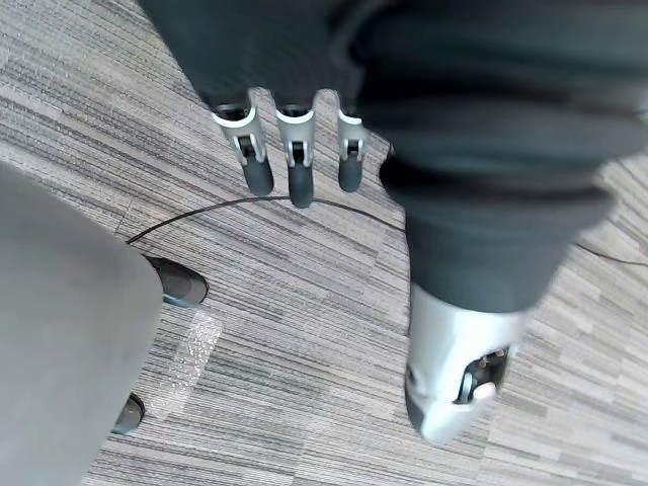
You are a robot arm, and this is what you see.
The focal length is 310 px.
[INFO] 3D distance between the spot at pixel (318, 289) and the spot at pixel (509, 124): 58.3cm
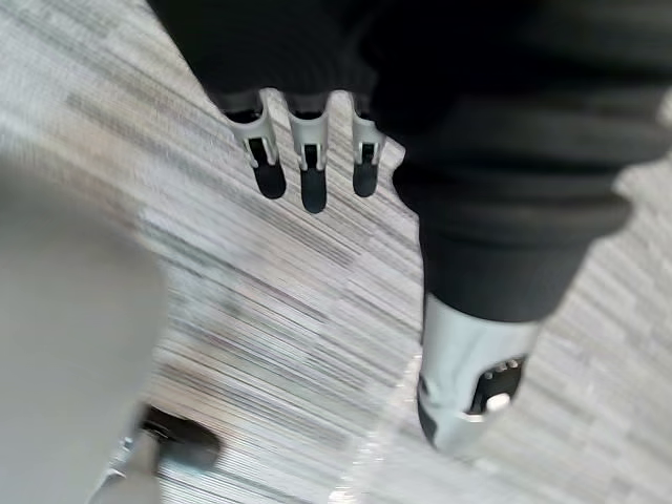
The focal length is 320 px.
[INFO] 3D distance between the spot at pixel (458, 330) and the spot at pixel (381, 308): 54.1cm
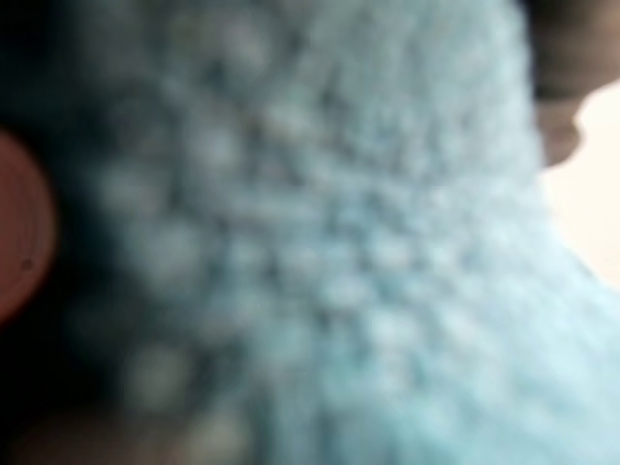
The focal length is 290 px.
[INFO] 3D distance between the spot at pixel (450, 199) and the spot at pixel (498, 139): 1.9cm
